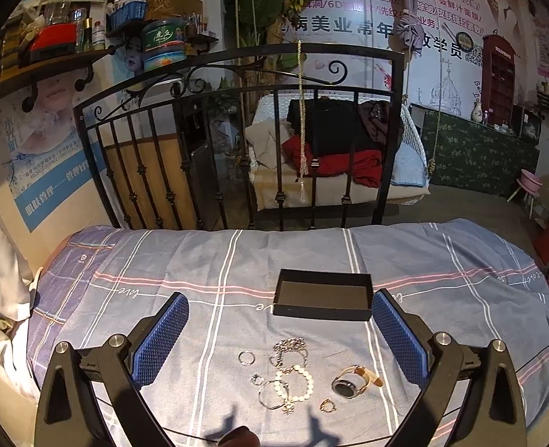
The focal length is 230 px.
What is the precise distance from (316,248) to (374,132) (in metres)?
1.034

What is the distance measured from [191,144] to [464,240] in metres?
1.339

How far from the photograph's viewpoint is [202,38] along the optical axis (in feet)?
4.520

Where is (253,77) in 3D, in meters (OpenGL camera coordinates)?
(-0.187, 1.245, -1.656)

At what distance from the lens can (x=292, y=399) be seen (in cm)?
28.7

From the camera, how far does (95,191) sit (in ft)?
2.909

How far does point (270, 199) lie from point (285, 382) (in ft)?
3.505

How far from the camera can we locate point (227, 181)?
6.640 ft

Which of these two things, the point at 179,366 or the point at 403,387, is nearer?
the point at 403,387

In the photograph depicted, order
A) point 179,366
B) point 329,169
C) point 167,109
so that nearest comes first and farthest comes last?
point 179,366
point 167,109
point 329,169

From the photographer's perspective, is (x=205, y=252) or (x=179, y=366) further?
(x=205, y=252)

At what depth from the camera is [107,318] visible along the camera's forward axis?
40.4 cm

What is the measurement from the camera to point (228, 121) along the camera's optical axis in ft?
6.580

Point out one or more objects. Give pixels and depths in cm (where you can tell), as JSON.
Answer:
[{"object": "black iron railing", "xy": [244, 153], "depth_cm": 70.8}, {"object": "pearl bracelet", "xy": [299, 383]}, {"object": "gold watch", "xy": [350, 383], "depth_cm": 27.4}, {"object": "gold ring", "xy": [327, 405]}, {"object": "silver chain", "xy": [291, 349]}, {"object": "silver bangle", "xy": [272, 394]}]

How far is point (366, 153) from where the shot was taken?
124.9cm

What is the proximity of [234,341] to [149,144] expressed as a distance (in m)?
0.755

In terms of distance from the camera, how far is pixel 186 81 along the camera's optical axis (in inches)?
22.89

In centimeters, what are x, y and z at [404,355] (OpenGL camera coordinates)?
(5.1, -5.2, -6.8)
